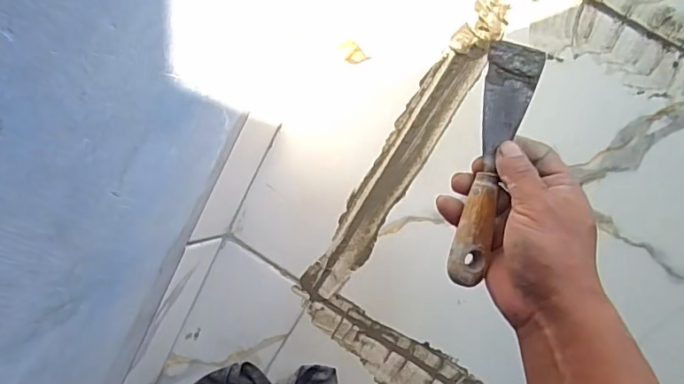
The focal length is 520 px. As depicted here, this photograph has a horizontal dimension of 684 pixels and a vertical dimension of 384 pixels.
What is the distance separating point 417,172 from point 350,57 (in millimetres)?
139

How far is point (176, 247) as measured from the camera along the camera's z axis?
45.5 cm

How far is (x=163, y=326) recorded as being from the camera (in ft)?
1.71

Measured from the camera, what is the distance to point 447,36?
529 mm

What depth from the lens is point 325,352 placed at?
21.73 inches

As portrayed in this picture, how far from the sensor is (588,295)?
0.32 meters

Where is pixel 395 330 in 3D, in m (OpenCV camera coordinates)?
(0.056, 0.145, 0.543)

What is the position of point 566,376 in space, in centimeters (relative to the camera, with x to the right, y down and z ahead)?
(13.5, 11.1, 31.0)

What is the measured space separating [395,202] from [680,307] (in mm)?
295

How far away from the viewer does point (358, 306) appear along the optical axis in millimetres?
548

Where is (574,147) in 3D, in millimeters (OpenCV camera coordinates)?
(230, -44, 513)

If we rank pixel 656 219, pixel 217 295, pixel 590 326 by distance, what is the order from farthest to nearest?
1. pixel 217 295
2. pixel 656 219
3. pixel 590 326

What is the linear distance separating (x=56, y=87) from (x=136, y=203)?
130 mm

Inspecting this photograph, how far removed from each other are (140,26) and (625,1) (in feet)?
1.51

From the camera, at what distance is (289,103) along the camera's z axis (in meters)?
0.55

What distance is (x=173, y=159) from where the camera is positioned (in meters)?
0.37

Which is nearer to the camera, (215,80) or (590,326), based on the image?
(590,326)

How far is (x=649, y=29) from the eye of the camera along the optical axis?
0.51 meters

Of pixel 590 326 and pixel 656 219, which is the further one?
pixel 656 219

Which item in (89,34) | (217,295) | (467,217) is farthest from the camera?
(217,295)

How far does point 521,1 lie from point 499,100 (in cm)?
21.0

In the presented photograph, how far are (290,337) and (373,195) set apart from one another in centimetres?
17.8
